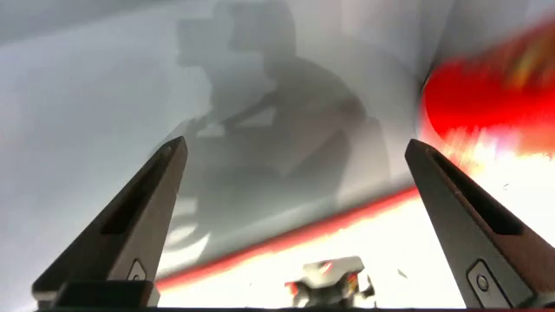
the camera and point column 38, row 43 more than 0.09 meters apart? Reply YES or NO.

YES

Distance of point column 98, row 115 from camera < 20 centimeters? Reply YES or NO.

YES

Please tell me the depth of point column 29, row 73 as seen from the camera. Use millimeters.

144 millimeters

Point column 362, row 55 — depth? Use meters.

0.160 meters

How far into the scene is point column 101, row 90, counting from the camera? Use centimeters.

14.8 centimeters

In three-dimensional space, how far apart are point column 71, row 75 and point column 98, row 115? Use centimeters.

2.5 centimeters

